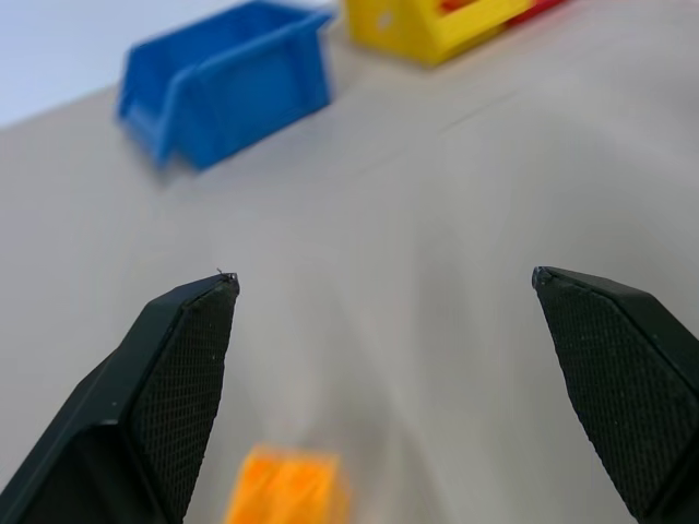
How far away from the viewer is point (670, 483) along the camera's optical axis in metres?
0.061

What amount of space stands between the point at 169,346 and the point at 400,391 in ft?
0.465

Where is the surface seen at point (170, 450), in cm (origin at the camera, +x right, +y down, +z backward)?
(-2.7, 2.8, -6.5)

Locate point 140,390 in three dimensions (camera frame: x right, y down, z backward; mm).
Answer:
(-29, 17, -58)

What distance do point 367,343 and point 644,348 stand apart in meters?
0.154

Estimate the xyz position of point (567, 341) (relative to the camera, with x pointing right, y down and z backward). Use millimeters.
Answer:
(45, 16, -88)

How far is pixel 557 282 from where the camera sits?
92 millimetres

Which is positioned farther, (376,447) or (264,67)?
(264,67)

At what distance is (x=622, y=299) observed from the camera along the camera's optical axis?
0.073m

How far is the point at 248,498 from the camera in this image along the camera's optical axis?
0.137 m

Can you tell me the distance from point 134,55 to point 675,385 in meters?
0.448

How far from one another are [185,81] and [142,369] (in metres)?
0.294

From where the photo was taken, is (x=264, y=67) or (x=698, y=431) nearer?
(x=698, y=431)

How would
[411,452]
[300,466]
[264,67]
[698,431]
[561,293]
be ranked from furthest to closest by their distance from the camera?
[264,67] > [411,452] > [300,466] > [561,293] > [698,431]

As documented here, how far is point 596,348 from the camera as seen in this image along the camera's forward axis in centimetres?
7.7

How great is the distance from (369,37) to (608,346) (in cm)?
44.1

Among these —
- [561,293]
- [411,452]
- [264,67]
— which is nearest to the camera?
[561,293]

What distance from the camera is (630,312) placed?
7.0 centimetres

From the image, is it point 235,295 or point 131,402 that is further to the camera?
point 235,295

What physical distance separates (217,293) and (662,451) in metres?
0.080

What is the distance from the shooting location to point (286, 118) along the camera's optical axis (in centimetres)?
37.1

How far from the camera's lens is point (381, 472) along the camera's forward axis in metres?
0.168

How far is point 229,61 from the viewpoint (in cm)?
30.9
